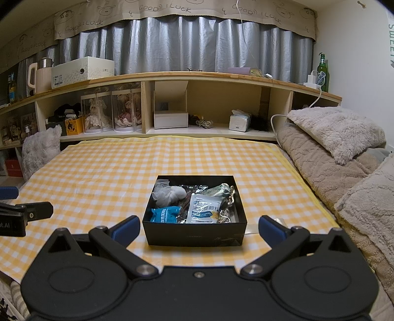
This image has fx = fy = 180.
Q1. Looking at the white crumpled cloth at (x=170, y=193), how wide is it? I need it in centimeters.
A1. 6.2

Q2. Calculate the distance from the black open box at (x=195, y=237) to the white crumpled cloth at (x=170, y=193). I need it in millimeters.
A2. 122

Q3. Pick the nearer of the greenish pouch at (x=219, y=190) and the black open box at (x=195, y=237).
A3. black open box

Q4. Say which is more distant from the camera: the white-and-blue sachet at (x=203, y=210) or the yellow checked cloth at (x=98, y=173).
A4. yellow checked cloth

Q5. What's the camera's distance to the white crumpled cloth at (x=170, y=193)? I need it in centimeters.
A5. 41.4

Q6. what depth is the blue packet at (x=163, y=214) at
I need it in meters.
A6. 0.360

